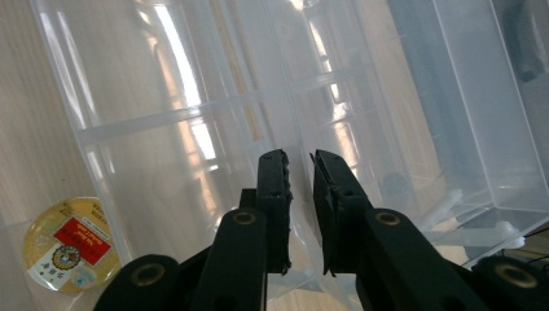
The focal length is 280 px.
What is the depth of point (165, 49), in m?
0.27
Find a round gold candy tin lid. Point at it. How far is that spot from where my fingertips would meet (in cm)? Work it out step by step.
Where the fingertips would meet: pixel (296, 176), depth ≈ 11.2 cm
Round gold candy tin lid: pixel (69, 252), depth ≈ 20.7 cm
Forward = object depth - fingertip depth = 20.7 - 11.2 = 9.5 cm
Right of the fingertips ≈ -16.0 cm
Down from the fingertips ≈ 6.3 cm
Distance = √(forward² + right² + down²) = √(9.5² + (-16.0)² + 6.3²) = 19.6 cm
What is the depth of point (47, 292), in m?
0.22
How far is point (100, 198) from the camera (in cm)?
23.8
